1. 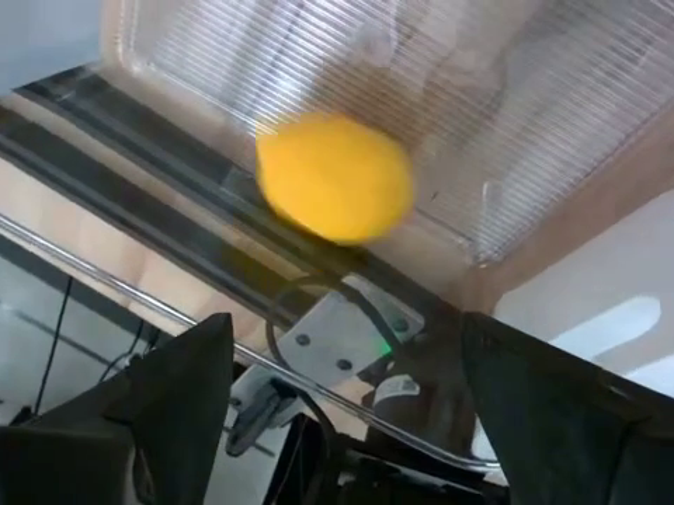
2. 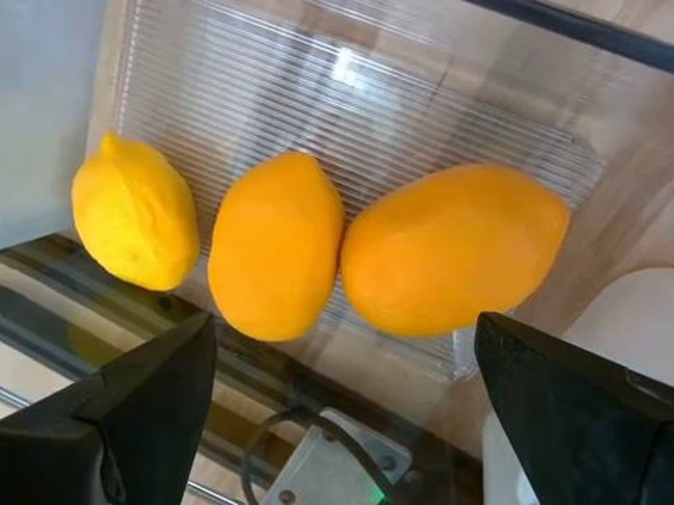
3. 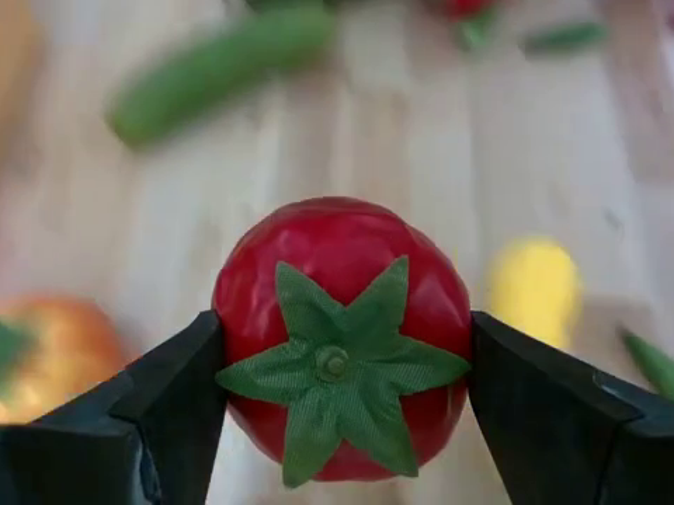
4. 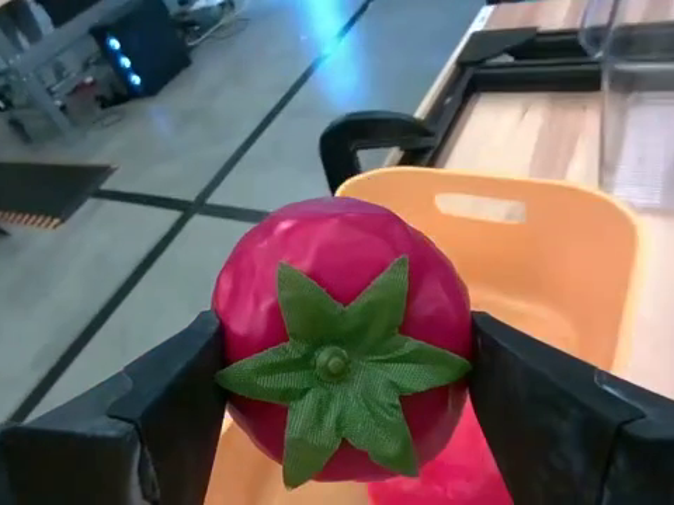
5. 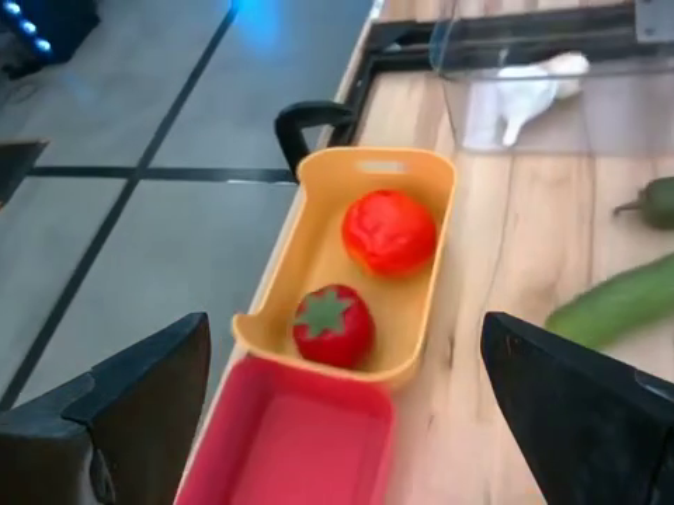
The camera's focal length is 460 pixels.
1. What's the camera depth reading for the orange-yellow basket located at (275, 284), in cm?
39.5
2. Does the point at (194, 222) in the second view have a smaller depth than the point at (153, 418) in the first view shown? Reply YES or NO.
NO
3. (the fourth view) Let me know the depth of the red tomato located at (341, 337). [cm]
8.7
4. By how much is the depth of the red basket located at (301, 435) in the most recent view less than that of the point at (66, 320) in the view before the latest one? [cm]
128.8
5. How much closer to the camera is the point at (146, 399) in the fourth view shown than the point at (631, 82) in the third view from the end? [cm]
25.5
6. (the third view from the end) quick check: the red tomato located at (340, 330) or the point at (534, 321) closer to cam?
red tomato located at (340, 330)
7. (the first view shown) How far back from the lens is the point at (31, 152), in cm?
23.9
